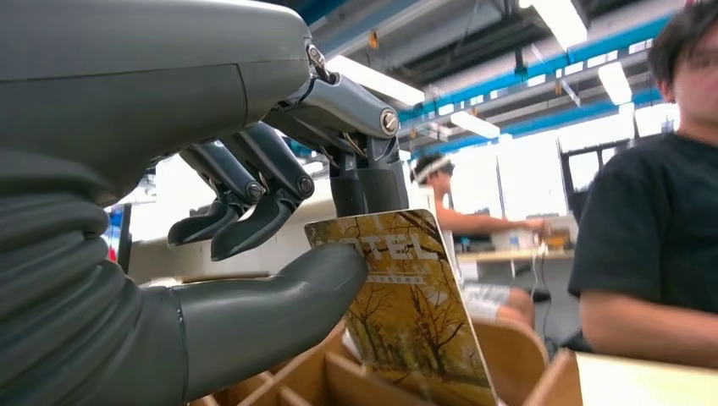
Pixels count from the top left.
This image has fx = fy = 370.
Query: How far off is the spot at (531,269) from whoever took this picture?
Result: 1.840 meters
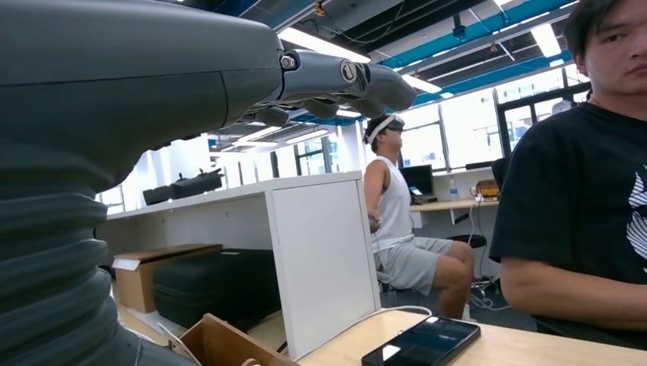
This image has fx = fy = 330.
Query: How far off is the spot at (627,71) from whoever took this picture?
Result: 0.513 meters
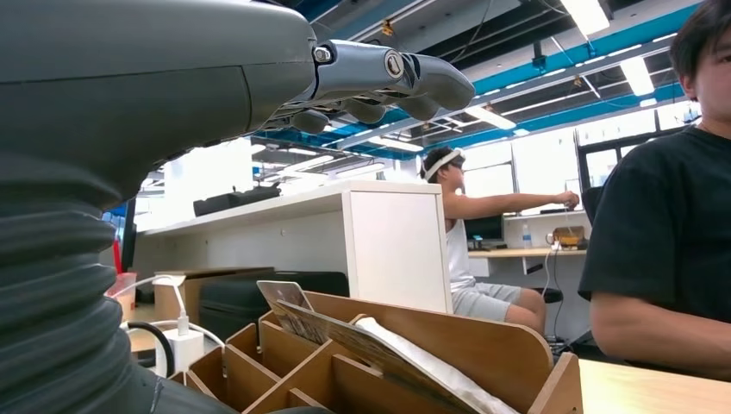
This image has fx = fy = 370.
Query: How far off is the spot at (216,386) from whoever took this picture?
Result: 0.228 meters
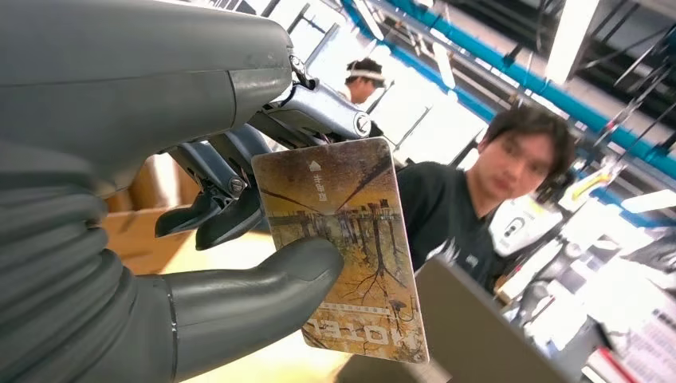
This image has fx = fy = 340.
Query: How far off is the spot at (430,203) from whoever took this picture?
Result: 0.775 meters
